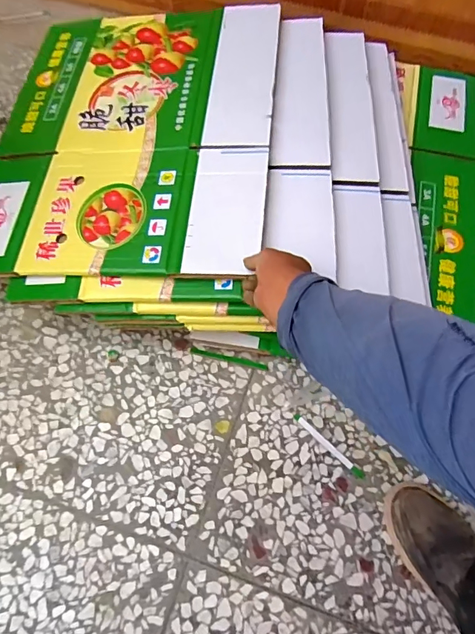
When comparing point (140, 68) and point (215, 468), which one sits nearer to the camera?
point (215, 468)

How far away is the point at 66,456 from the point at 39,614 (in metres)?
0.201

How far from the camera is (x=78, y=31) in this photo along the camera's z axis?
89.9 centimetres

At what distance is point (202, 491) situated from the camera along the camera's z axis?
63.3 cm

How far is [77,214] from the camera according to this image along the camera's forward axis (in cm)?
68.2

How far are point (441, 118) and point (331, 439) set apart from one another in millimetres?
673

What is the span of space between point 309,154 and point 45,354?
54.9cm

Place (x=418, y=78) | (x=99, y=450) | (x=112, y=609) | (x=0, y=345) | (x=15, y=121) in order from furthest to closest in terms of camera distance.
1. (x=418, y=78)
2. (x=15, y=121)
3. (x=0, y=345)
4. (x=99, y=450)
5. (x=112, y=609)

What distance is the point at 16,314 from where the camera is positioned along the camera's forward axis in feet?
2.414

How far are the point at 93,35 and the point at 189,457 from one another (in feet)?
2.810

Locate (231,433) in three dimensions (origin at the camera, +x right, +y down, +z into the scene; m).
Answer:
(-0.010, 0.181, 0.666)

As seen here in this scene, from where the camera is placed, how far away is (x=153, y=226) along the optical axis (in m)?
0.654

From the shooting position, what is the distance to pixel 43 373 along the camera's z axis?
69.8 centimetres

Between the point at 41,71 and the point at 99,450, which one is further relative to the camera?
the point at 41,71

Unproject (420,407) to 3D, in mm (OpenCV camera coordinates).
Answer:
(117, 58, 273)

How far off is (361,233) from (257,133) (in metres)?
0.243

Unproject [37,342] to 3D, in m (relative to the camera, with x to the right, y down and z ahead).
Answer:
(-0.337, 0.042, 0.719)

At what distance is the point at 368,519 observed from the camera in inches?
24.31

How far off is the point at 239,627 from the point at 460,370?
1.653 feet

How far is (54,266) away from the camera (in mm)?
651

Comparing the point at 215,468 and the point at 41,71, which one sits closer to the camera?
the point at 215,468

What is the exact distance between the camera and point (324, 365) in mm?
388

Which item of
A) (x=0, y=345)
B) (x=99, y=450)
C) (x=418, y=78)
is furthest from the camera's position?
(x=418, y=78)
